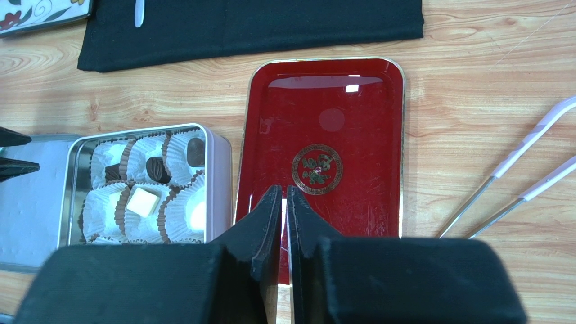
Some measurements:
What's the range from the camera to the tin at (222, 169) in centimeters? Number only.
31.9
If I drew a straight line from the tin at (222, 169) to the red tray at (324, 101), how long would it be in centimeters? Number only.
13.6
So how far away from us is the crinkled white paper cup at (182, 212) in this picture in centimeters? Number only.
31.9
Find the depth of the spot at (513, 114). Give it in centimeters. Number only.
27.8
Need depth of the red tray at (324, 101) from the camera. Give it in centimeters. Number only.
32.6
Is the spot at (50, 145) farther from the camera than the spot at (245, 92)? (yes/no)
Yes
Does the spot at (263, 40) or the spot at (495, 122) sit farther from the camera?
spot at (263, 40)
